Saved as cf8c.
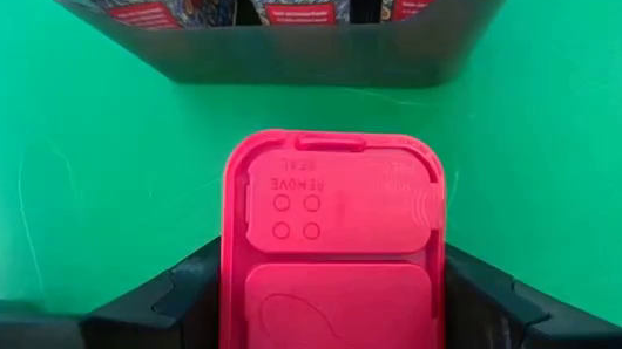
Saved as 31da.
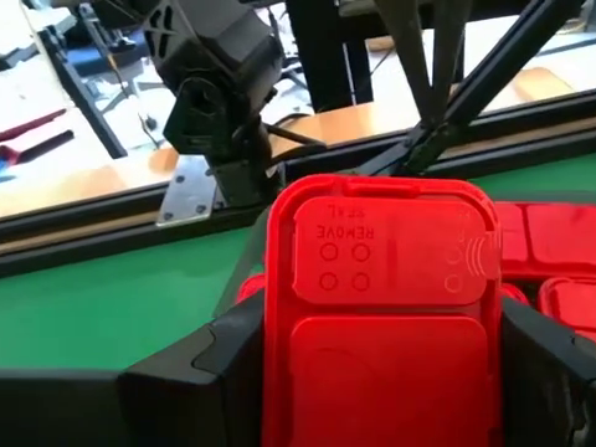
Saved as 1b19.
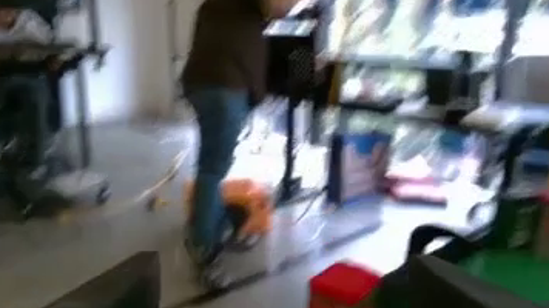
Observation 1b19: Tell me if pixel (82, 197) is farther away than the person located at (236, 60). yes
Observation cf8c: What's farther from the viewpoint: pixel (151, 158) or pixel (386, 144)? pixel (151, 158)
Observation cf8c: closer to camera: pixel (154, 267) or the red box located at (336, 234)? red box located at (336, 234)
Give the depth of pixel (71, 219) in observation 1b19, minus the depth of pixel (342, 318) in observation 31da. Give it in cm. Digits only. 284.4
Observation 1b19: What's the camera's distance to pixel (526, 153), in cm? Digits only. 247.4
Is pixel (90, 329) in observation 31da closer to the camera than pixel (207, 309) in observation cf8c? no
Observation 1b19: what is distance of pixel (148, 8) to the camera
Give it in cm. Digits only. 482.7
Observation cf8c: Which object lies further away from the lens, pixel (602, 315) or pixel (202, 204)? pixel (202, 204)
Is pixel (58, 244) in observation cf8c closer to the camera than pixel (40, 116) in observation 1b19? yes
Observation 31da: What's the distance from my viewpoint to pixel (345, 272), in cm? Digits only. 7.5
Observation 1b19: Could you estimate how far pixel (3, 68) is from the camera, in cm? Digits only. 290.6
